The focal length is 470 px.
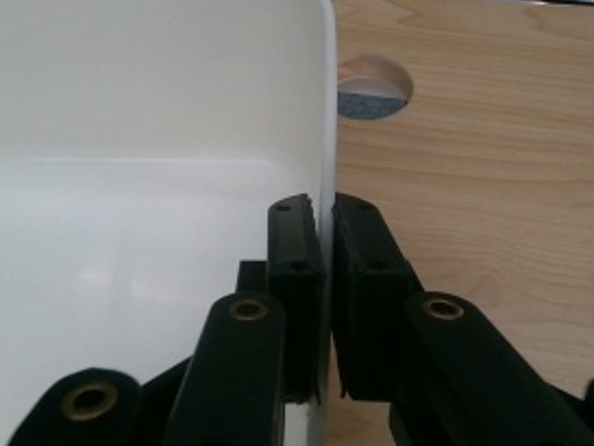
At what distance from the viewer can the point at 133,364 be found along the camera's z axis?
17.6 centimetres

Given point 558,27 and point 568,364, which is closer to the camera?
point 568,364

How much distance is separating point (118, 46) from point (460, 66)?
174 millimetres

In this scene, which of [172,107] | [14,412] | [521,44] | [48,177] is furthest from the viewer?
[521,44]

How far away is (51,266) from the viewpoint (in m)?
0.201

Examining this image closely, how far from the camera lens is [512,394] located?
5.6cm

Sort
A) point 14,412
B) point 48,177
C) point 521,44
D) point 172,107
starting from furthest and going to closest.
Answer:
point 521,44, point 48,177, point 172,107, point 14,412

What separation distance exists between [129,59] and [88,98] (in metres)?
0.032

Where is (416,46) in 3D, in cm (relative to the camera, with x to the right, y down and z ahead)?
(6.6, -9.8, 26.5)

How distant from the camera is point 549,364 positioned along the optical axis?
17.0cm

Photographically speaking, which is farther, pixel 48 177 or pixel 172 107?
pixel 48 177

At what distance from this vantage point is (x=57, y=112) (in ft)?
0.694

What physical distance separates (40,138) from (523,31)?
263 mm

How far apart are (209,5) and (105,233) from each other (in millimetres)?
107

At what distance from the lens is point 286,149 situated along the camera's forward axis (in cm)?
21.2

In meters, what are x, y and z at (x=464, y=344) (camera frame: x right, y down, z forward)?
(0.022, 0.016, 0.065)

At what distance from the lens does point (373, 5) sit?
290 mm

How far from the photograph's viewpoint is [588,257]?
191 millimetres

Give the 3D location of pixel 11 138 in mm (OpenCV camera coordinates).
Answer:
(-142, -42, 227)

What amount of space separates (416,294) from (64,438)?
0.173 ft

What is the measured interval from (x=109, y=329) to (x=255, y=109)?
108mm

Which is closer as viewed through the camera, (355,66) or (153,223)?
(153,223)

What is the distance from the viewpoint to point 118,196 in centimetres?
21.7
